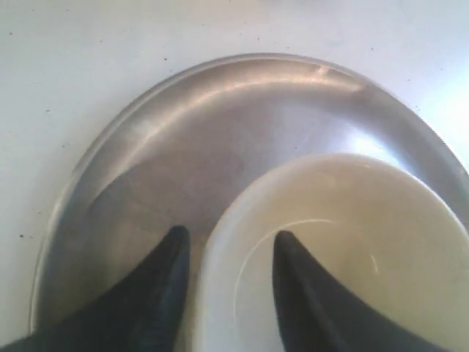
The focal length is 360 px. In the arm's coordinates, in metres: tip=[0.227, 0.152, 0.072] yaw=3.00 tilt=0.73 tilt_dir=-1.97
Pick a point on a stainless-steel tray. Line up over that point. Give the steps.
Stainless-steel tray: at (181, 152)
Going straight down, the gripper lands at: (200, 267)
Error right in the image ≈ -0.013 m
Error up in the image ≈ 0.059 m
Image right, in the arm's axes = (cos(yaw), sin(yaw)) = (cos(3.00), sin(3.00)) = (-0.990, 0.141)
Image up, in the arm's axes = (-sin(yaw), cos(yaw)) = (-0.141, -0.990)
Move = error right × image right + error up × image up = -0.013 × (-0.990, 0.141) + 0.059 × (-0.141, -0.990) = (0.005, -0.060) m
New position = tip + move = (0.227, 0.152) + (0.005, -0.060) = (0.232, 0.092) m
Distance to move = √(0.005² + (-0.060)²) = 0.060 m
Lined up to begin with (within 0.02 m)? 0.060 ≥ 0.02, so no
